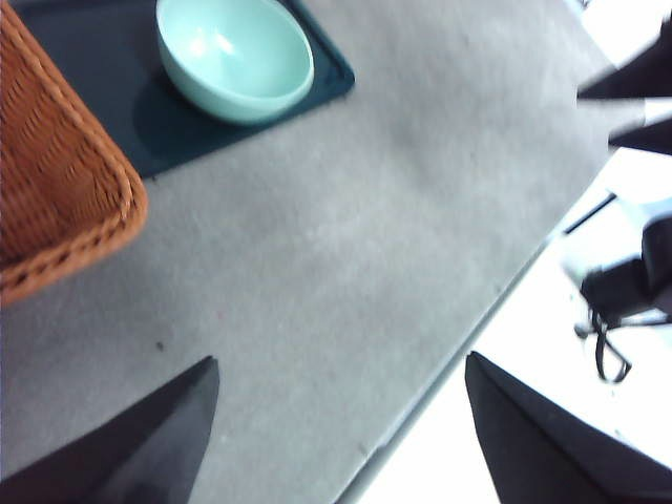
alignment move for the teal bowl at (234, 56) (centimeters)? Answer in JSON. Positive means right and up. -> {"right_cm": -9.8, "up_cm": 8.6}
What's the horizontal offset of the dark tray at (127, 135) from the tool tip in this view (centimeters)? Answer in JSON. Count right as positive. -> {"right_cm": -15.8}
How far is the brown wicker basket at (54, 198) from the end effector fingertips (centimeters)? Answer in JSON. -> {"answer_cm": 25.9}
